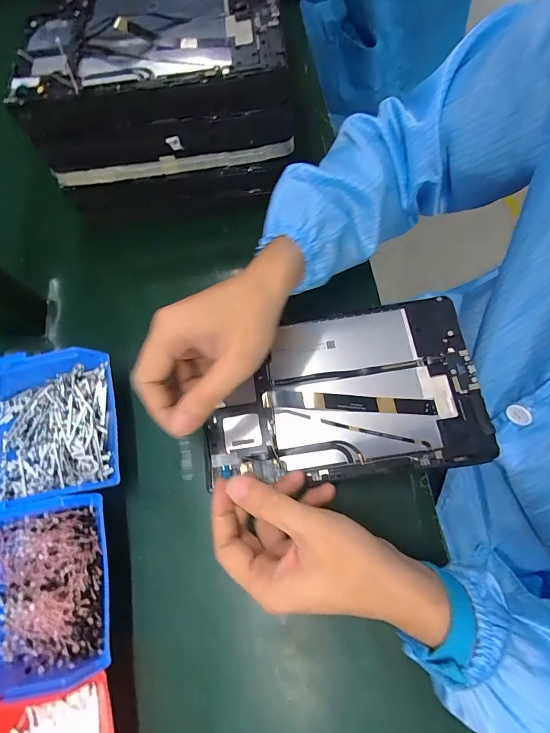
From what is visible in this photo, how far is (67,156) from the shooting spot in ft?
1.193

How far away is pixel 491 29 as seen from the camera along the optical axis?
0.293m

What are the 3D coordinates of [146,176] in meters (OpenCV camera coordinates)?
(-0.133, -0.197, 0.390)

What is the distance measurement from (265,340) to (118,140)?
0.253 meters

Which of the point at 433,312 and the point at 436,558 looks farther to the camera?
the point at 433,312

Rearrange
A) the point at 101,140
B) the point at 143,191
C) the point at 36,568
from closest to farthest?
the point at 36,568 < the point at 101,140 < the point at 143,191

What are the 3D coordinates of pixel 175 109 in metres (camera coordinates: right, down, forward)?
(-0.087, -0.223, 0.327)

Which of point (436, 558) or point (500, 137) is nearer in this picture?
point (500, 137)

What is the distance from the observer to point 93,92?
0.319m

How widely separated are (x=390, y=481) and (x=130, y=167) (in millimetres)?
393

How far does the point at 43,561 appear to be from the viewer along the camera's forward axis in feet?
0.997

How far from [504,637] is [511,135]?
1.091 feet

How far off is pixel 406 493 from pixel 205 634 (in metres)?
0.205

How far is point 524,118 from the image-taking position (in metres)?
0.258

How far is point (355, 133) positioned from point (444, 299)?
17.3 centimetres

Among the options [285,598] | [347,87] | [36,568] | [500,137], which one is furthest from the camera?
[347,87]

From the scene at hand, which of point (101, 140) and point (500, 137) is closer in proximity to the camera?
point (500, 137)

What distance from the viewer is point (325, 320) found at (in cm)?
35.8

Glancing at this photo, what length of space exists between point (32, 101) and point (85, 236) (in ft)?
0.482

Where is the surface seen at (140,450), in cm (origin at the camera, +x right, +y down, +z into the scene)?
(-12.7, 8.0, 35.6)

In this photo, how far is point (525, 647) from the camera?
0.748 ft

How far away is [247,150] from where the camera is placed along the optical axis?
1.221 ft

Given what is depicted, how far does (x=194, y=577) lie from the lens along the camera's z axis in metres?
0.332
